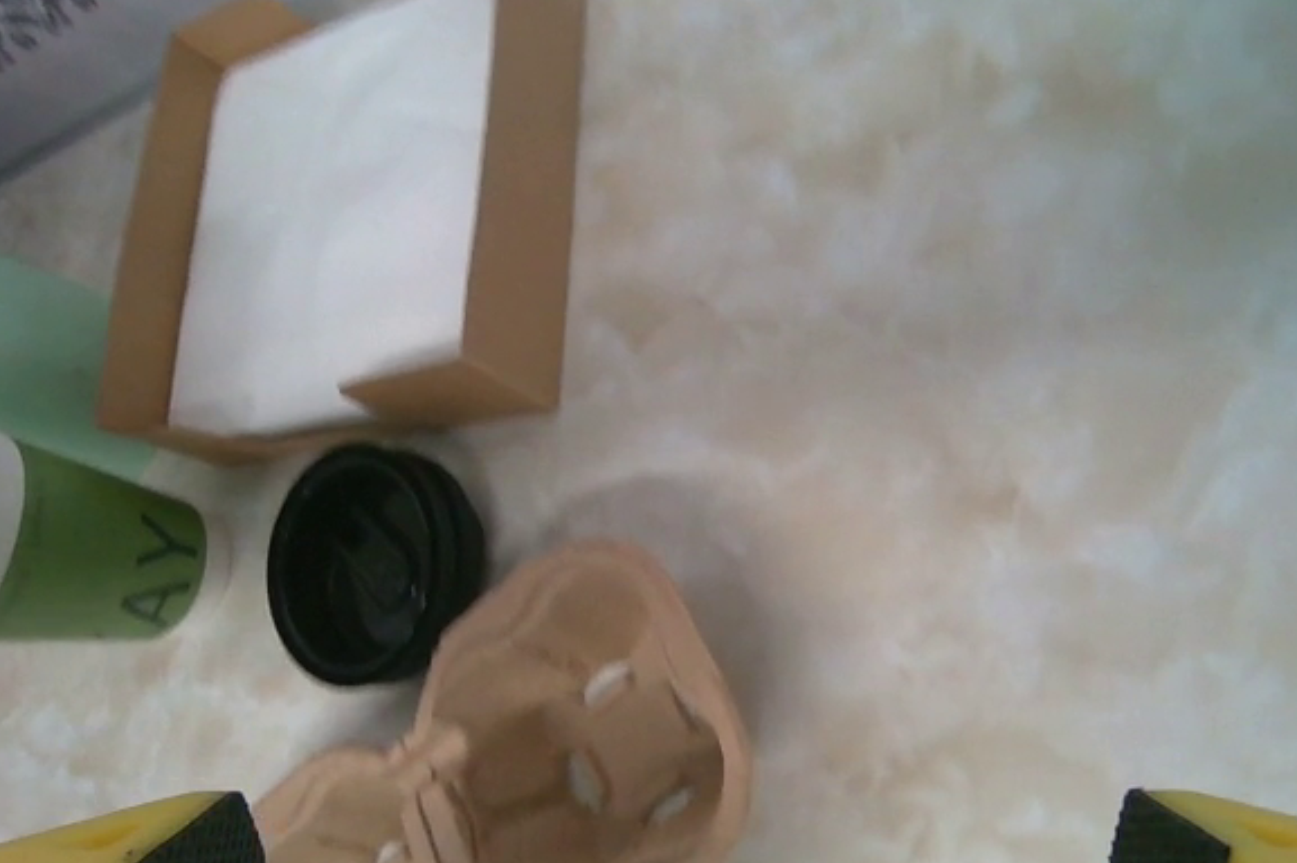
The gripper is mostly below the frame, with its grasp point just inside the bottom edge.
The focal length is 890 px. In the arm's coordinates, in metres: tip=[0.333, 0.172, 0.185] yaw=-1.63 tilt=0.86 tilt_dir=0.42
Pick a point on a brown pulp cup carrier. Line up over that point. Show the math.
Brown pulp cup carrier: at (560, 774)
Where the gripper would land: (985, 788)
Gap right in the picture ≈ -0.137 m
Gap up in the picture ≈ 0.003 m
Picture right, in the arm's axes = (cos(yaw), sin(yaw)) = (cos(-1.63), sin(-1.63)) = (-0.059, -0.998)
Picture up, in the arm's axes = (-sin(yaw), cos(yaw)) = (0.998, -0.059)
Move = gap right · picture right + gap up · picture up = -0.137 · (-0.059, -0.998) + 0.003 · (0.998, -0.059) = (0.011, 0.137) m
New position = tip + move = (0.333, 0.172) + (0.011, 0.137) = (0.344, 0.309) m
Distance to move = √(0.011² + 0.137²) = 0.137 m
Already lined up (within 0.02 m)? 0.137 ≥ 0.02, so no
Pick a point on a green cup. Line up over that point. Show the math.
Green cup: at (77, 549)
Where the gripper would land: (985, 788)
Gap right in the picture ≈ -0.316 m
Gap up in the picture ≈ 0.085 m
Picture right, in the arm's axes = (cos(yaw), sin(yaw)) = (cos(-1.63), sin(-1.63)) = (-0.059, -0.998)
Picture up, in the arm's axes = (-sin(yaw), cos(yaw)) = (0.998, -0.059)
Move = gap right · picture right + gap up · picture up = -0.316 · (-0.059, -0.998) + 0.085 · (0.998, -0.059) = (0.103, 0.310) m
New position = tip + move = (0.333, 0.172) + (0.103, 0.310) = (0.436, 0.482) m
Distance to move = √(0.103² + 0.310²) = 0.327 m
Already lined up (within 0.02 m)? 0.327 ≥ 0.02, so no
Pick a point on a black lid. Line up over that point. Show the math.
Black lid: at (376, 560)
Where the gripper would land: (985, 788)
Gap right in the picture ≈ -0.211 m
Gap up in the picture ≈ 0.081 m
Picture right, in the arm's axes = (cos(yaw), sin(yaw)) = (cos(-1.63), sin(-1.63)) = (-0.059, -0.998)
Picture up, in the arm's axes = (-sin(yaw), cos(yaw)) = (0.998, -0.059)
Move = gap right · picture right + gap up · picture up = -0.211 · (-0.059, -0.998) + 0.081 · (0.998, -0.059) = (0.093, 0.206) m
New position = tip + move = (0.333, 0.172) + (0.093, 0.206) = (0.426, 0.378) m
Distance to move = √(0.093² + 0.206²) = 0.226 m
Already lined up (within 0.02 m)? 0.226 ≥ 0.02, so no
